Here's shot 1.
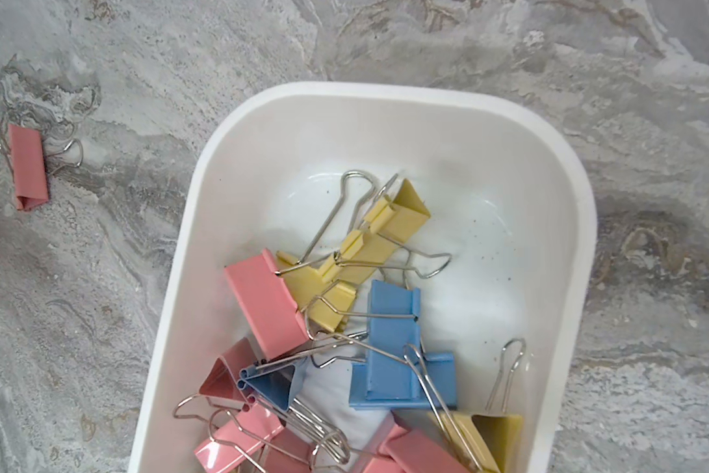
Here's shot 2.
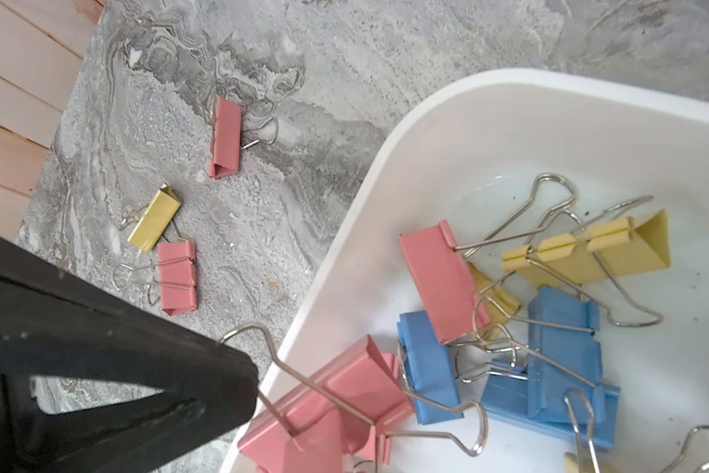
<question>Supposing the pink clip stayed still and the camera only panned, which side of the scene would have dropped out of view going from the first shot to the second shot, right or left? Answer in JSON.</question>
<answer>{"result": "right"}</answer>
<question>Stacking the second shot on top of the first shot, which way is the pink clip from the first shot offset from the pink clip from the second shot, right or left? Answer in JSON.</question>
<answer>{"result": "left"}</answer>
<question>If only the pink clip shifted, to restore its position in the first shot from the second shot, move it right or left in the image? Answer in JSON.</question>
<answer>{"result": "left"}</answer>
